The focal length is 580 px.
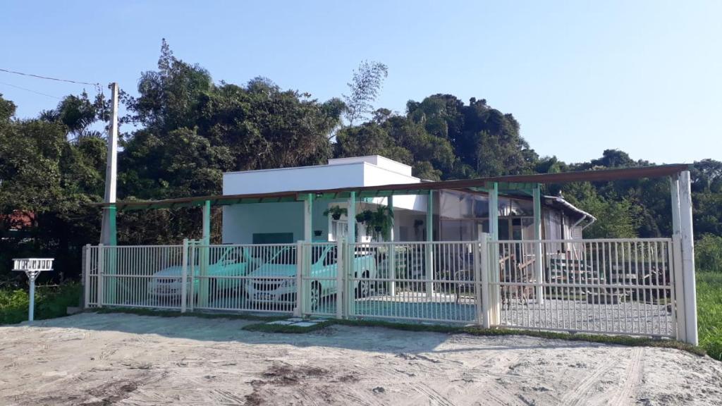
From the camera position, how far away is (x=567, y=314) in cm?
943

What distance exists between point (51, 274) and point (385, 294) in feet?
47.3

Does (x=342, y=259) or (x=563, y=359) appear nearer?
(x=563, y=359)

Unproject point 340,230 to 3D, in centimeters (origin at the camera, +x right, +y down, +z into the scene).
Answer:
(-71, 95, 1956)

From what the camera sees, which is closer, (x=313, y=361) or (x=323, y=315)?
(x=313, y=361)

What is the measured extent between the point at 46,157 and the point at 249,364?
1485cm

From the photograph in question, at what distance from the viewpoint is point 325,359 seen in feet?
26.3

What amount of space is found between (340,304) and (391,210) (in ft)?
18.0

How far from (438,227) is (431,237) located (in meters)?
2.20

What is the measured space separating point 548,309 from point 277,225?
12801mm

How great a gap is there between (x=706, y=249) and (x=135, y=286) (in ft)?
81.9

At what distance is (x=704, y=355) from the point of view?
26.0 feet

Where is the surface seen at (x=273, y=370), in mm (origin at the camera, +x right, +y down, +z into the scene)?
(-1124, 2161, 7426)

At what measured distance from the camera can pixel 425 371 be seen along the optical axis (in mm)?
7277

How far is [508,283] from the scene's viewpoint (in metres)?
9.73

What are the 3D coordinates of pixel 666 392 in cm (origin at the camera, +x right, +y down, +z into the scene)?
(328, 204, 618)

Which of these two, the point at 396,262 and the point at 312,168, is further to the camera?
the point at 312,168

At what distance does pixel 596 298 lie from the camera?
30.5ft

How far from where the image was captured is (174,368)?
299 inches

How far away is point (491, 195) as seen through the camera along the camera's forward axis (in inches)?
483

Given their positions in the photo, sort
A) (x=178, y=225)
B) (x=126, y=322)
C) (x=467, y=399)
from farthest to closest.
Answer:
1. (x=178, y=225)
2. (x=126, y=322)
3. (x=467, y=399)

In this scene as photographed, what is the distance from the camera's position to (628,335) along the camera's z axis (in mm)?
9039

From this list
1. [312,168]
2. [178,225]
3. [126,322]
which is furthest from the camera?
[178,225]
